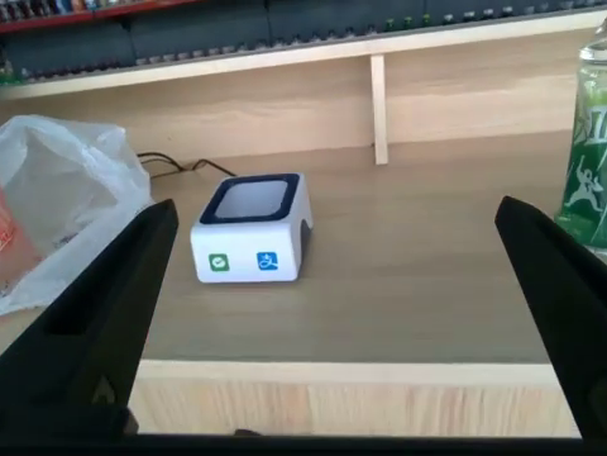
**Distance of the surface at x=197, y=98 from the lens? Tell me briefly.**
The depth of the surface at x=197, y=98 is 715 millimetres.

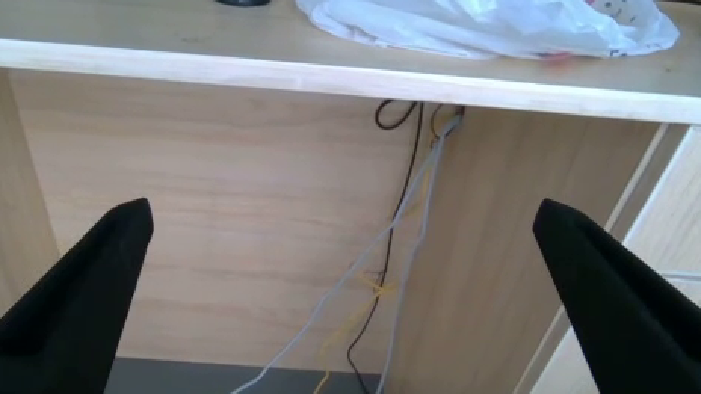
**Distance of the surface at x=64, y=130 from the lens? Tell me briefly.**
The depth of the surface at x=64, y=130 is 812 millimetres.

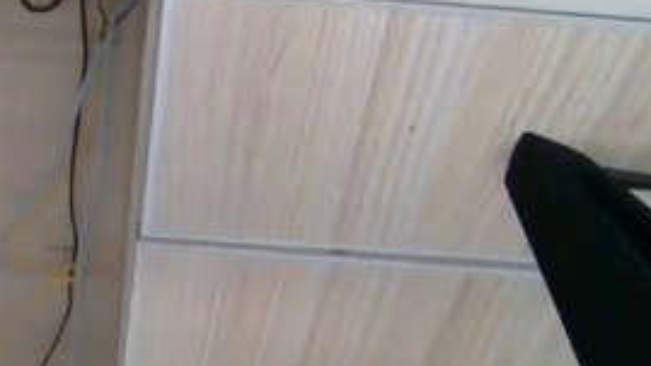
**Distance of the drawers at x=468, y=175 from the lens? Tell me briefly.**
The depth of the drawers at x=468, y=175 is 383 millimetres.

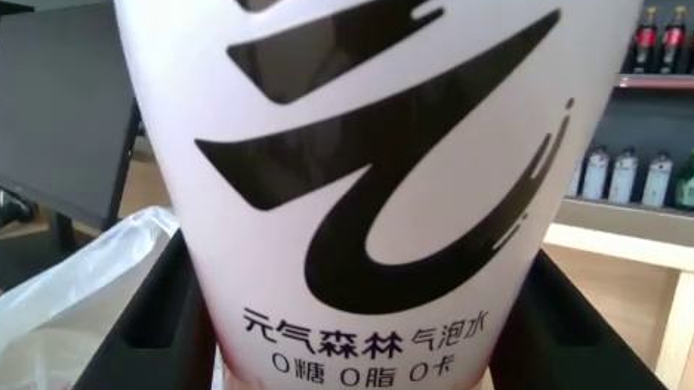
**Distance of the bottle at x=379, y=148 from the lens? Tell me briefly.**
The depth of the bottle at x=379, y=148 is 56 millimetres.

